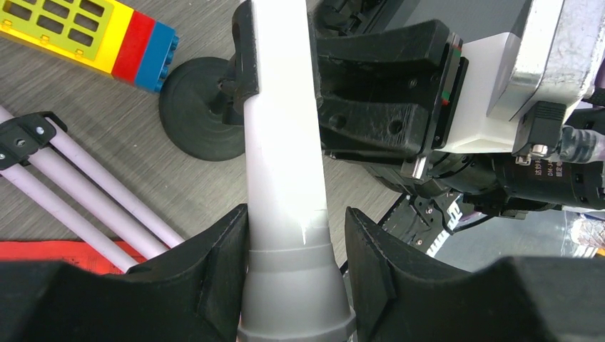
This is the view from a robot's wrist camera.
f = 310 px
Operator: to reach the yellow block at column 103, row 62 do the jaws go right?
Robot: No
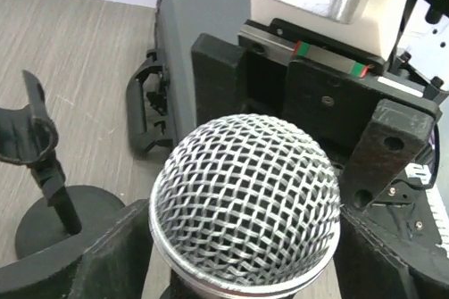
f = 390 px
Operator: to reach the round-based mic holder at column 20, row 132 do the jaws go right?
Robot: No
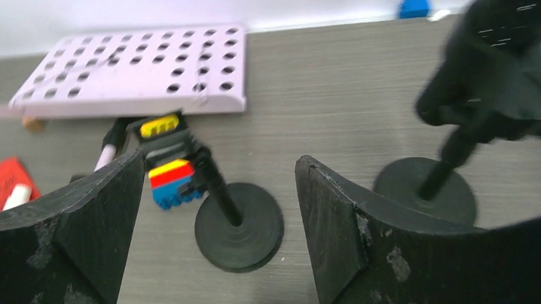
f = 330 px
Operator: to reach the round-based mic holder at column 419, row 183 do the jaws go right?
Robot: Yes
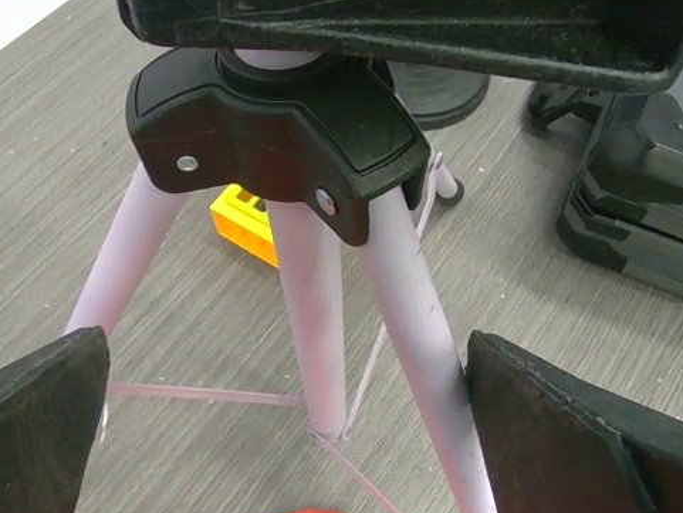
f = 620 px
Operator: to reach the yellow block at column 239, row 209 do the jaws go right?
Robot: No
